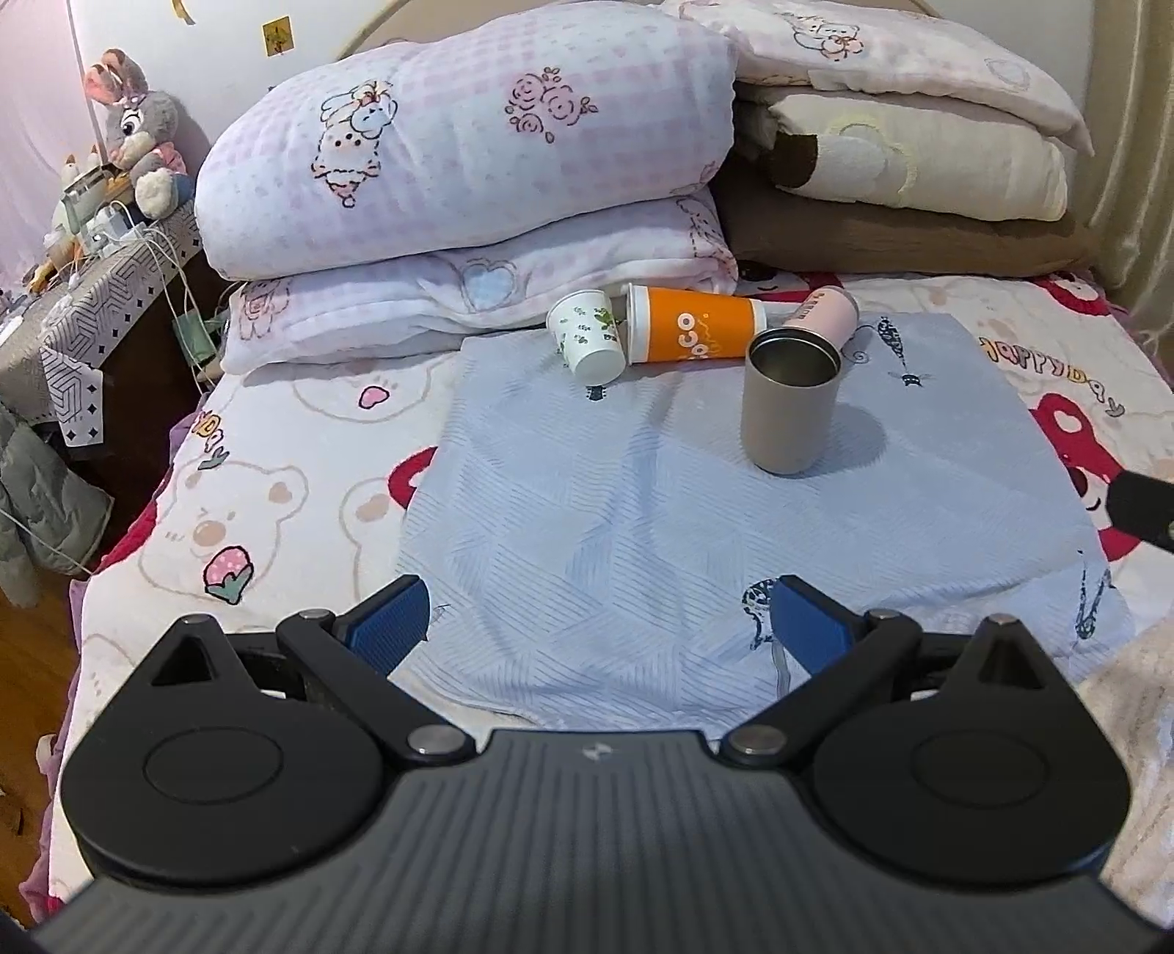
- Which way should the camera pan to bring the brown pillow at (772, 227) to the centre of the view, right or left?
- Right
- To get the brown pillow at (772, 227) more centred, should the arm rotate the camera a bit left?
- No
